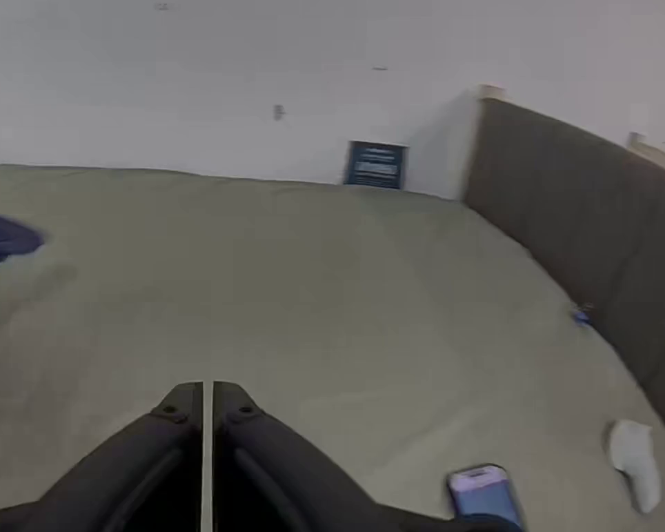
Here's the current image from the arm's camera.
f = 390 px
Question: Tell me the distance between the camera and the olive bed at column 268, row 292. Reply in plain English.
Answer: Roughly 60.0 cm from the viewpoint.

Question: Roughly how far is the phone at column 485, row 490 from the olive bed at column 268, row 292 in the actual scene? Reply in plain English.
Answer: The distance is about 40.8 cm.

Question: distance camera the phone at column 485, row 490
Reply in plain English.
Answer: The phone at column 485, row 490 sits about 37.2 cm away.

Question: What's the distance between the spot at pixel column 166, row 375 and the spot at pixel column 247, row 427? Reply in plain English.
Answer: About 38.4 cm.

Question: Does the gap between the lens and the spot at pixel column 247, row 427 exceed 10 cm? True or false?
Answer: false

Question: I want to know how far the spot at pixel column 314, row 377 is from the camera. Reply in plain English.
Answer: It's roughly 47.2 cm from the lens.

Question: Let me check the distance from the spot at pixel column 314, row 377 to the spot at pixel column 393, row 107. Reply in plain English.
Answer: Somewhere around 88.2 cm.

